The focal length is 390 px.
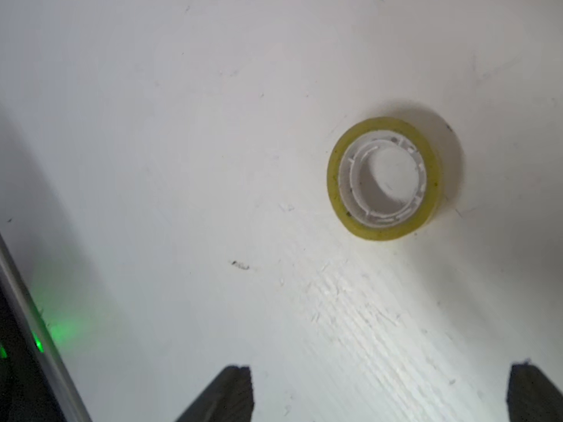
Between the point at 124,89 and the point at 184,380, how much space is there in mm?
136

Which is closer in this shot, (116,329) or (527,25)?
(527,25)

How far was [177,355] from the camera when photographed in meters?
0.205

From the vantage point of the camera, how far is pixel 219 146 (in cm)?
19.1

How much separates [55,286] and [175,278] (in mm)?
75

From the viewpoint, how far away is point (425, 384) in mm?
151

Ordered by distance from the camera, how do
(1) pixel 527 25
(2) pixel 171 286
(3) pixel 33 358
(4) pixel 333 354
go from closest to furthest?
(1) pixel 527 25
(4) pixel 333 354
(2) pixel 171 286
(3) pixel 33 358

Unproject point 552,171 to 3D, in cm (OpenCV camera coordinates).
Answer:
(9.9, -1.3, 12.4)

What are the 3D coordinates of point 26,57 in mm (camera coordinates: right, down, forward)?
(-137, -82, 248)

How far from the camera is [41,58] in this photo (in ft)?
0.795

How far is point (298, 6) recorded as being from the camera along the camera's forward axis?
0.169m

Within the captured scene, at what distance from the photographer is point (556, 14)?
120 millimetres

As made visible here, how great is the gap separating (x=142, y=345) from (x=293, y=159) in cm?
11.4

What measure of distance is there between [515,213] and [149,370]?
181 mm

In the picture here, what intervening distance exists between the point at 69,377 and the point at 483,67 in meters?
0.246

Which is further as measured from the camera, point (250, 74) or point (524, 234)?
point (250, 74)

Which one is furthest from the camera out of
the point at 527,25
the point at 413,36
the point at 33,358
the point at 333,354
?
the point at 33,358

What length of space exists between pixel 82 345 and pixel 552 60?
0.825 ft

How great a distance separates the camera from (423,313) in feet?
0.490

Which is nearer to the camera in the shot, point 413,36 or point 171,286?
point 413,36

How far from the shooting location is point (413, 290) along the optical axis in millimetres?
151

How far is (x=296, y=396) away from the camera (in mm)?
177

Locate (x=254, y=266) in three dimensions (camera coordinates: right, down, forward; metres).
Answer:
(-0.010, 0.022, 0.184)
